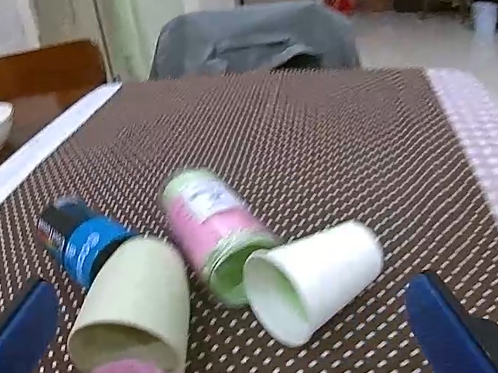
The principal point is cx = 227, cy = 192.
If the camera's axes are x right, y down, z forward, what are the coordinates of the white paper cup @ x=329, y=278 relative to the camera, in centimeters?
(6.5, 8.2, 27.8)
